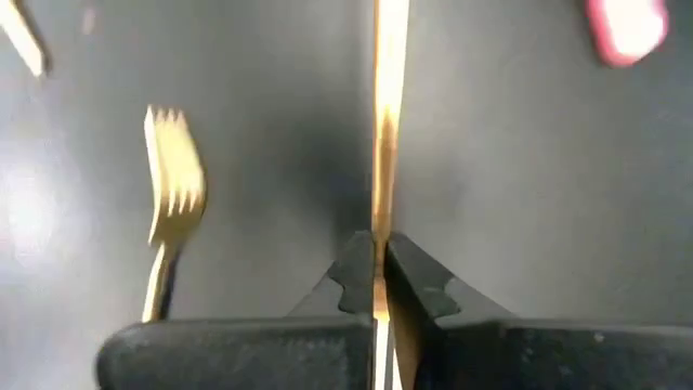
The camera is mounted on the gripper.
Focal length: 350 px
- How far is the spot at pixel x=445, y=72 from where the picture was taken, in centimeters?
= 14.6
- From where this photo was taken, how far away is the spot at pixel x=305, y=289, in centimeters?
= 16.1
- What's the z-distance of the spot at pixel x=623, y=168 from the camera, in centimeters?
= 15.4
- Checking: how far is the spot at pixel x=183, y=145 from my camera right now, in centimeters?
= 14.8
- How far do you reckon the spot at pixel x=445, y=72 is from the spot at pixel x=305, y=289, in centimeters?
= 11.3
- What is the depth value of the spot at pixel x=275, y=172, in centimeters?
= 15.2
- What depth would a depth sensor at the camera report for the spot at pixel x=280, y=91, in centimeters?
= 14.6
